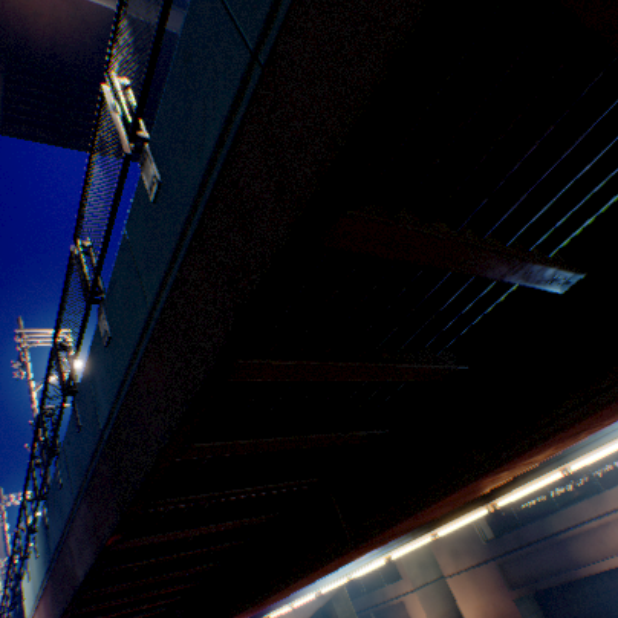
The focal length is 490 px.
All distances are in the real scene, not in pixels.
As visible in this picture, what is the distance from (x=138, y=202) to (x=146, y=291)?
3.20ft

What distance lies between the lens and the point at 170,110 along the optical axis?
4.88 m

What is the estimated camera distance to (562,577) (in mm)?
25150

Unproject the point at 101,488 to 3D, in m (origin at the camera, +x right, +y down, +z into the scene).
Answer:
(-3.23, 2.85, 7.38)

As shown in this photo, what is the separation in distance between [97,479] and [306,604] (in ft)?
64.8

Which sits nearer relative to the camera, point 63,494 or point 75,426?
point 75,426

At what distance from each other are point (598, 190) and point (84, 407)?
301 inches

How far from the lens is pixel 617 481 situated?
24377mm

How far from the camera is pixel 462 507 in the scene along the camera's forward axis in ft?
40.3

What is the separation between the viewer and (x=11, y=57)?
14.8m

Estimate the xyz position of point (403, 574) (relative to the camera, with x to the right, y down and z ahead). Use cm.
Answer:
(706, 1999, 3394)

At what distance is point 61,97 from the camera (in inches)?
700

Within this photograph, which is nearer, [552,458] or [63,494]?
[63,494]

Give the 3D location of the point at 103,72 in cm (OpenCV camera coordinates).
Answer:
(-611, -684, 1596)

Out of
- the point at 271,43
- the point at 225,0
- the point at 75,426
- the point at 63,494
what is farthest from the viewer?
the point at 63,494

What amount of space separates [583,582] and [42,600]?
91.9 ft

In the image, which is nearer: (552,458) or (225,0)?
(225,0)

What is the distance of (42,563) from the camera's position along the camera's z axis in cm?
1237

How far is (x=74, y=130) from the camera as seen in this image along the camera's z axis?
18.8 meters

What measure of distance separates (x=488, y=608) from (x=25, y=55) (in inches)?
1383

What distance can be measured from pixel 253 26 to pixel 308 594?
19.5m

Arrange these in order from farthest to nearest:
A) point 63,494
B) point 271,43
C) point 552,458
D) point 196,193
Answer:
point 552,458 → point 63,494 → point 196,193 → point 271,43

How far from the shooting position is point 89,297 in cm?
683
